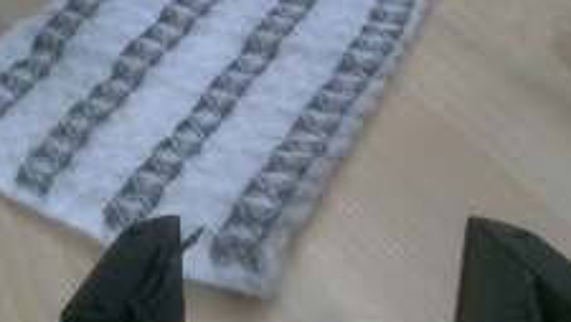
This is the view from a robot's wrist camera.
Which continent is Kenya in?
Africa
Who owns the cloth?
I can't tell from the photo who owns it.
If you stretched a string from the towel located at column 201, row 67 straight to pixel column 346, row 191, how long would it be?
69 mm
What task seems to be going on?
Possibly picking up or folding a cloth
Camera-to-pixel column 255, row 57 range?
194 mm
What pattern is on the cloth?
It has dark grey stripes made of small geometric, triangle-like shapes on a white background.
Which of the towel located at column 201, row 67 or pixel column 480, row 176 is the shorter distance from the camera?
pixel column 480, row 176
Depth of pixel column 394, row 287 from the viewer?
146 mm
